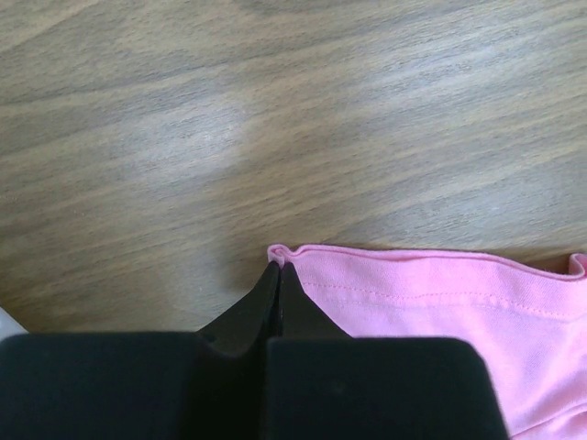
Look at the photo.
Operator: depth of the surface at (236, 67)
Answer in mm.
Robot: 128 mm.
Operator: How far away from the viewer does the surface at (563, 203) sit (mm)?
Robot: 153 mm.
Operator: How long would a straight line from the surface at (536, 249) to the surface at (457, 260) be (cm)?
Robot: 3.7 cm.
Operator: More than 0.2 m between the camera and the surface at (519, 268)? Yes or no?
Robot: No.
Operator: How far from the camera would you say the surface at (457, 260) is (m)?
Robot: 0.158 m.
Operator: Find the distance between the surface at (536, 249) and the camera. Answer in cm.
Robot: 16.0 cm.
